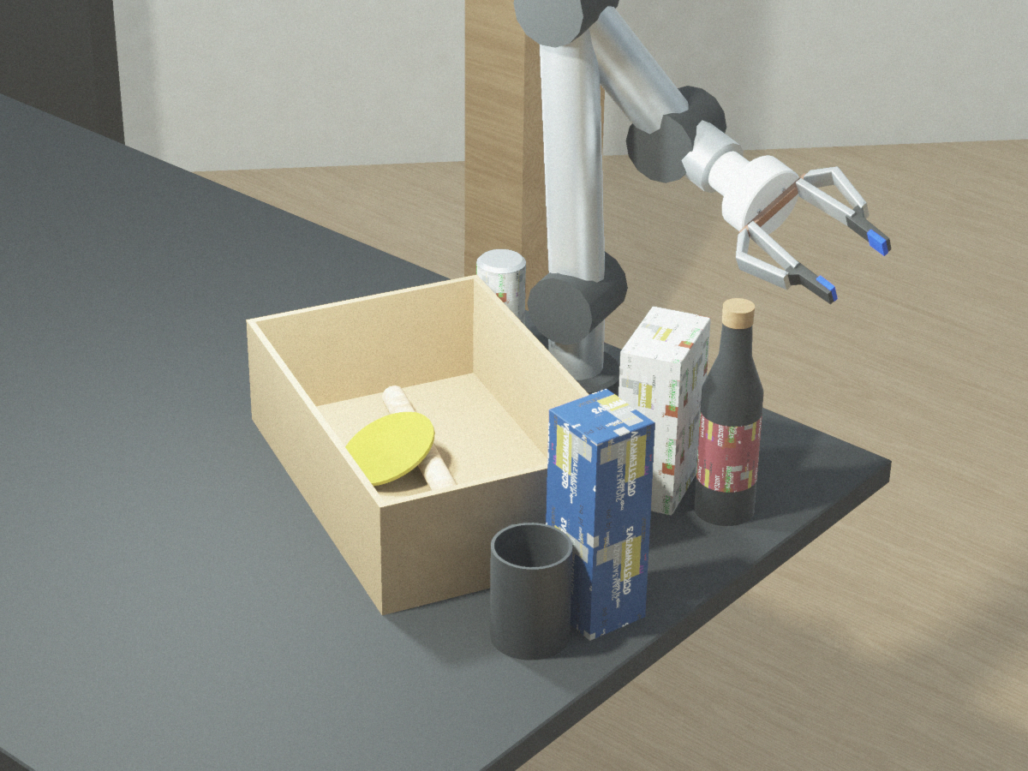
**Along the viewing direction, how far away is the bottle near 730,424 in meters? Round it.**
2.1 metres

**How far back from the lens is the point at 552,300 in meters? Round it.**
2.3 metres

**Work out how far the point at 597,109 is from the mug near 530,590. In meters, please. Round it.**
0.5 metres

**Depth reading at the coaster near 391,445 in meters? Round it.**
2.2 metres

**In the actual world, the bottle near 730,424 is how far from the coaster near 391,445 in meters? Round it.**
0.4 metres

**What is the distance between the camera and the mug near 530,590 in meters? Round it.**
1.9 metres

